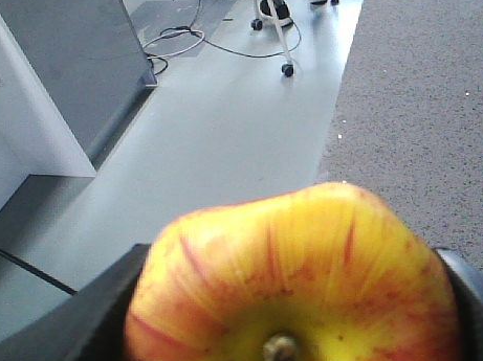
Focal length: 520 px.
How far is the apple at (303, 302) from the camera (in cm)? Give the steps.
Physical size ≈ 5.9 cm
Endpoints: (131, 302), (455, 302)
Size in the image = 455 - 131 = 324 px
Distance = focal length × physical size / size in the image = 520 × 5.9 / 324 = 9.5 cm
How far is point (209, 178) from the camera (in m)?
1.96
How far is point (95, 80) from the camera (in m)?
2.10
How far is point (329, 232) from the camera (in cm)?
8.9
